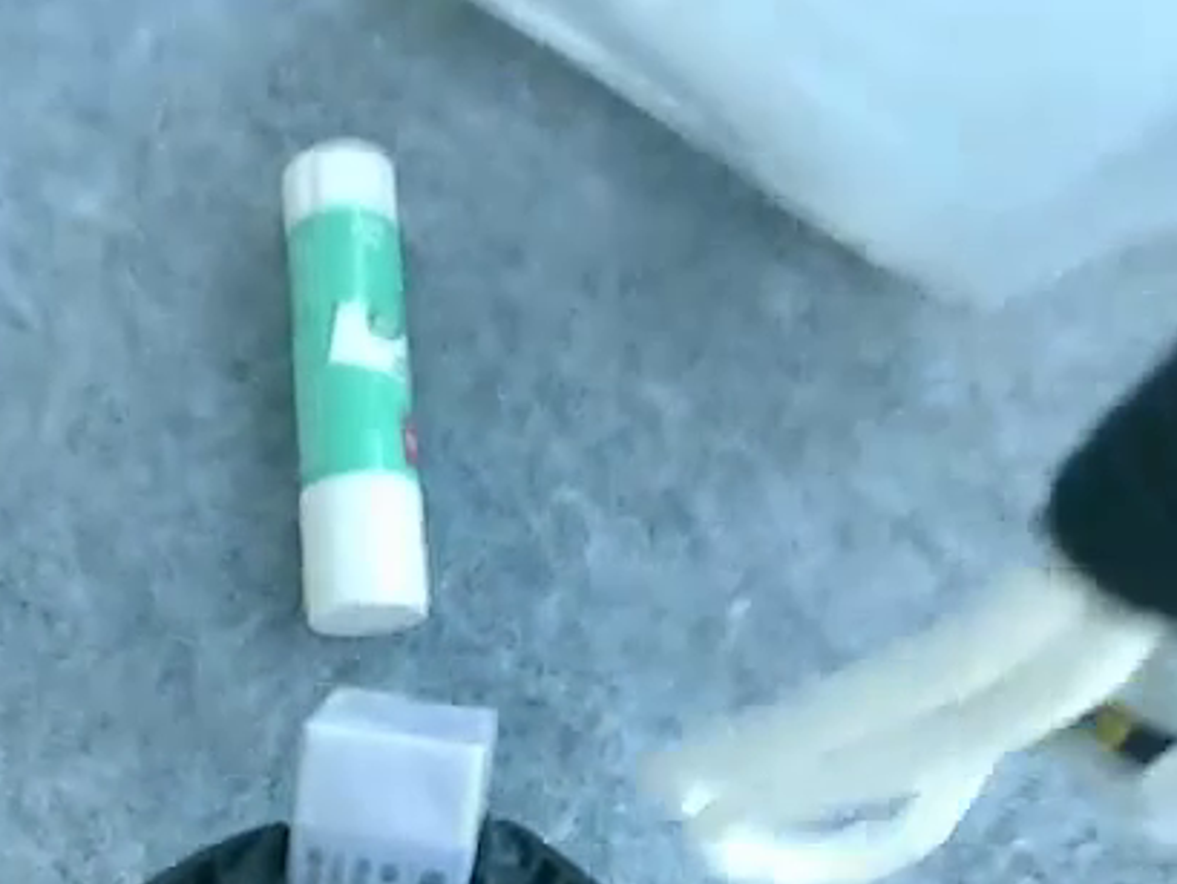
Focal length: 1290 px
Prompt: how long the glue stick in real life
A. 8.5 cm
B. 3.9 cm
Response: A

Prompt: Does the glue stick measure less than 3 cm from side to side?
A. No
B. Yes
Response: B

